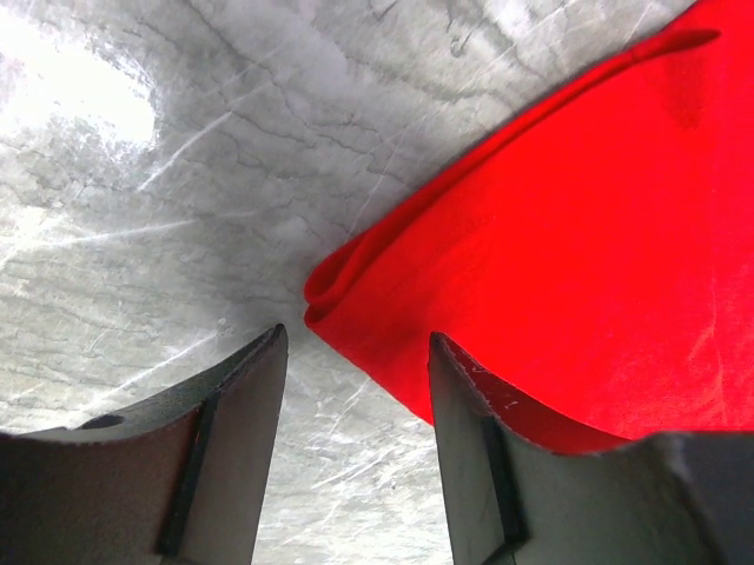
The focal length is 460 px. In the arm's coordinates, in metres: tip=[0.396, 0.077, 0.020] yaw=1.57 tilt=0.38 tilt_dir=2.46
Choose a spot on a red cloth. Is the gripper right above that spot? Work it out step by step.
Red cloth: pixel (580, 252)
Going straight down, the gripper lands at: (355, 333)
Error right in the picture ≈ 0.078 m
Error up in the picture ≈ 0.021 m
Picture right, in the arm's axes = (cos(yaw), sin(yaw)) = (cos(1.57), sin(1.57)) = (0.001, 1.000)
Picture up, in the arm's axes = (-sin(yaw), cos(yaw)) = (-1.000, 0.001)
Move = error right × picture right + error up × picture up = 0.078 × (0.001, 1.000) + 0.021 × (-1.000, 0.001) = (-0.021, 0.078) m
Goal = tip + move = (0.396, 0.077) + (-0.021, 0.078) = (0.375, 0.155) m
Length of the move = √((-0.021)² + 0.078²) = 0.081 m
Lined up (within 0.02 m)? 0.081 ≥ 0.02, so no
